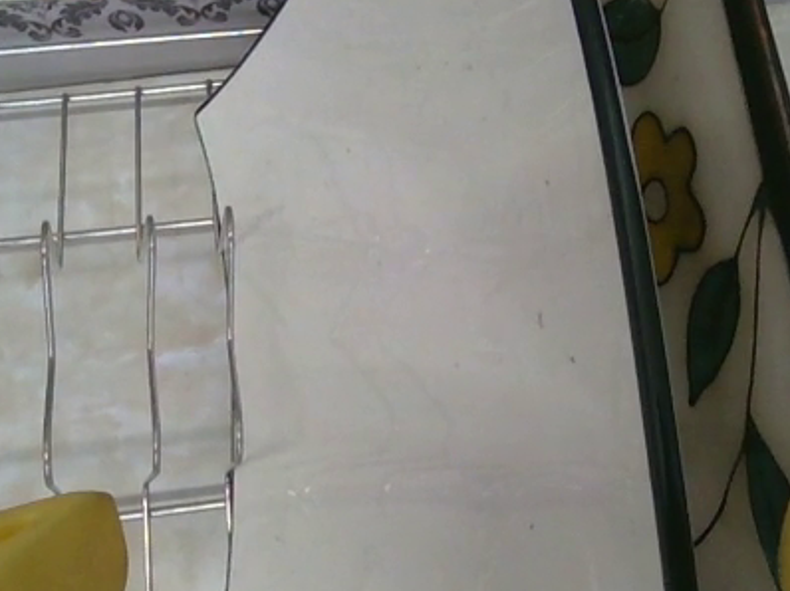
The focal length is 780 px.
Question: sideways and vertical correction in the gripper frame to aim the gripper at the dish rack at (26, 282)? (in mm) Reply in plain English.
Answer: To line the gripper up with the dish rack at (26, 282) in its own frame, it should move 178 mm to the left and 88 mm down.

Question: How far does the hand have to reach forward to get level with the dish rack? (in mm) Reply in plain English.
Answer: In the gripper's forward direction, the gap from the tips to the dish rack measures 219 mm.

